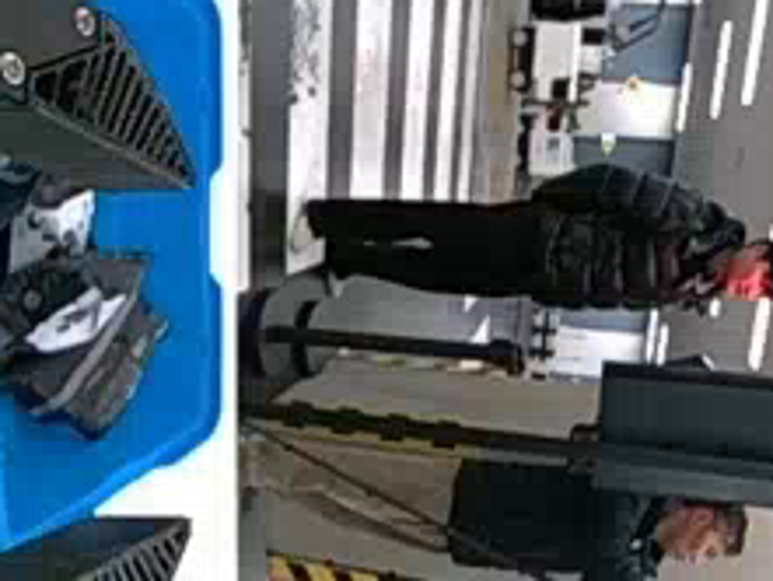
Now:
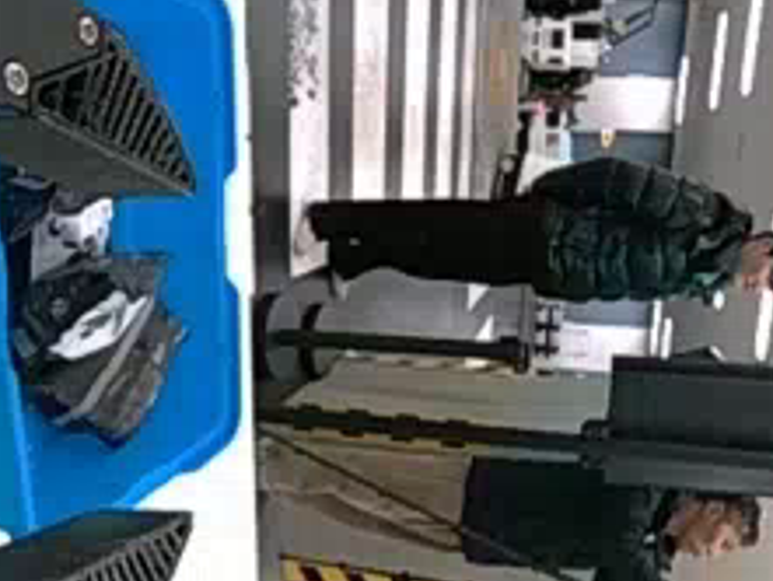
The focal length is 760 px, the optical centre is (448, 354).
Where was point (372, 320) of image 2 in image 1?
[367, 319]
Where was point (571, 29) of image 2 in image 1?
[575, 34]
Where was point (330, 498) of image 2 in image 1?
[318, 496]
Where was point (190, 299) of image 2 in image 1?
[172, 296]
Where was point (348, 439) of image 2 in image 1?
[338, 437]
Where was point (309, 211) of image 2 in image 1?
[307, 208]
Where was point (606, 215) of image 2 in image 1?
[602, 220]
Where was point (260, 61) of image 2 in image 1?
[259, 58]
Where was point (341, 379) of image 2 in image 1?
[332, 378]
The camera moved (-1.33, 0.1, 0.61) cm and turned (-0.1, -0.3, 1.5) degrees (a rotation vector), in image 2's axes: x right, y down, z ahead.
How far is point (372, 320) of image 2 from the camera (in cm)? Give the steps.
Same point in image 1: (367, 319)
Lens distortion: small
Without the rotation = (367, 319) rotated by (0.1, 0.3, -1.5) degrees = (370, 320)
Shift in x = 370 - 372 = -2 px, too small to triangulate
Depth: about 389.6 cm
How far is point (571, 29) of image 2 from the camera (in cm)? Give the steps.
Same point in image 1: (575, 34)
Lens distortion: small
Without the rotation = (575, 34) rotated by (0.1, 0.3, -1.5) degrees = (571, 29)
Shift in x = 571 - 571 = 0 px, too small to triangulate
Depth: about 873.2 cm
